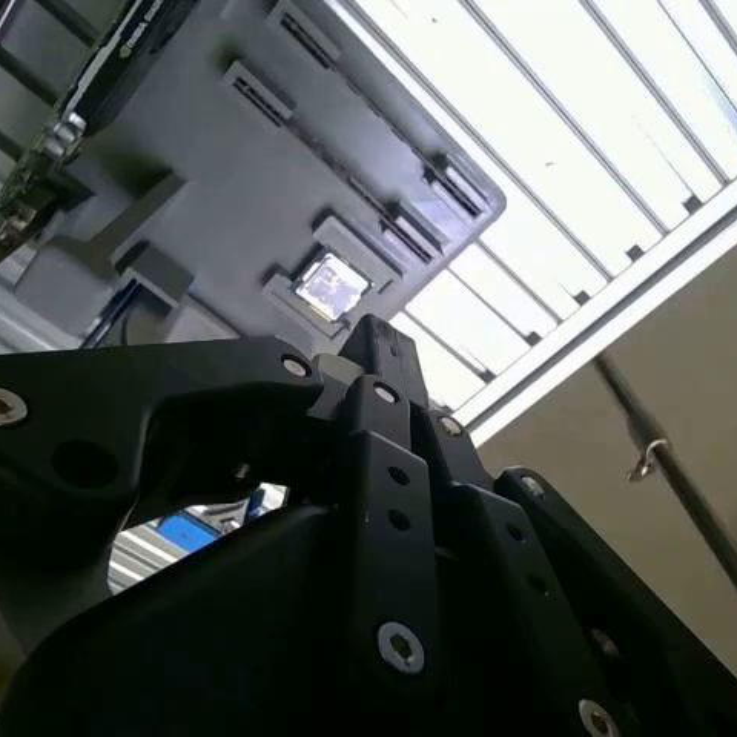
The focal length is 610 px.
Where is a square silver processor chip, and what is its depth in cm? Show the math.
Position in the image: (332, 287)
Edges: (308, 266), (354, 305)
Size in the image = sqrt((354 - 308)^2 + (305 - 266)^2) = 60 px
True size ≈ 3.5 cm
Distance from the camera = focal length * true size / size in the image = 610 * 3.5 / 60 = 35.6 cm
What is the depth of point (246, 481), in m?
0.10
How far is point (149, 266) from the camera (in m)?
0.34
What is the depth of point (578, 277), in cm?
37.5
